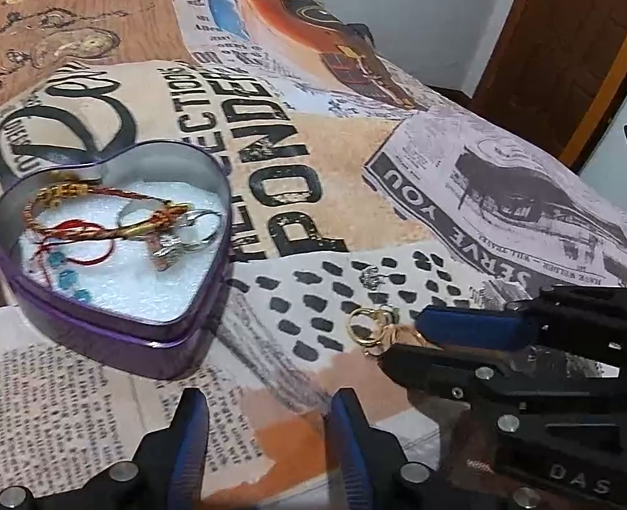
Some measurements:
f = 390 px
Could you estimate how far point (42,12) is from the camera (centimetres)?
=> Approximately 40.4 centimetres
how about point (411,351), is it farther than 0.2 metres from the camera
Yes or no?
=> No
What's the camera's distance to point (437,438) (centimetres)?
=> Approximately 13.9 centimetres
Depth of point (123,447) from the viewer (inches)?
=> Approximately 3.9 inches
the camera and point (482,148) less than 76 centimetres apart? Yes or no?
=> Yes
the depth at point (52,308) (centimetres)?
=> Approximately 10.3 centimetres
